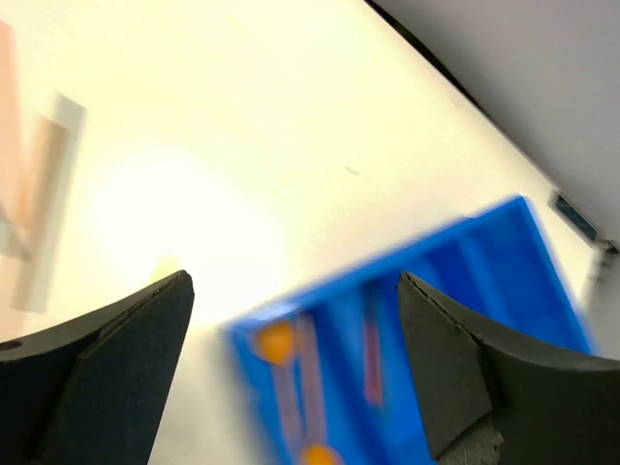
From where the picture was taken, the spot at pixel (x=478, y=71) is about 52.1 centimetres away.
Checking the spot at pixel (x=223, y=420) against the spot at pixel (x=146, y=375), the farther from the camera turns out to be the spot at pixel (x=223, y=420).
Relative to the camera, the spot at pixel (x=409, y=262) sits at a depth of 43.5 centimetres.
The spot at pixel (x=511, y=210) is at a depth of 42.6 centimetres.
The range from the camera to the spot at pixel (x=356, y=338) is 39.4 centimetres.
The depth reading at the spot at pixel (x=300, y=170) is 41.8 centimetres.
